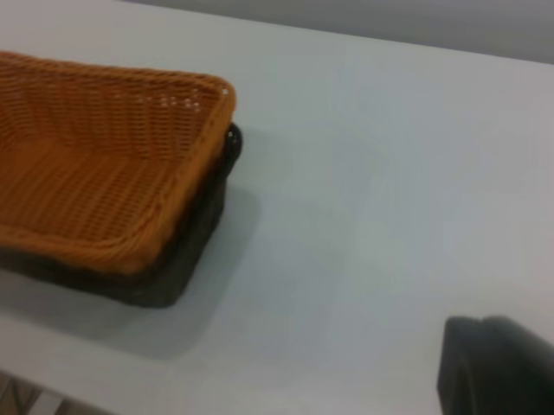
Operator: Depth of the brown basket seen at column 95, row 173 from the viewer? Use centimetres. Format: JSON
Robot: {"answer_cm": 51.8}
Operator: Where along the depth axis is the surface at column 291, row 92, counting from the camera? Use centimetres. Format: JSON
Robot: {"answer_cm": 60.2}
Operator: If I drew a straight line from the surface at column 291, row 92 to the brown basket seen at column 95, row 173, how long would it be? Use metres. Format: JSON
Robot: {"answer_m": 0.234}
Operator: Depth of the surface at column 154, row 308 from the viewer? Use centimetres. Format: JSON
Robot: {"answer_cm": 43.2}
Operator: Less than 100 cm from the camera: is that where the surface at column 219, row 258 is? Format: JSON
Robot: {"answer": true}
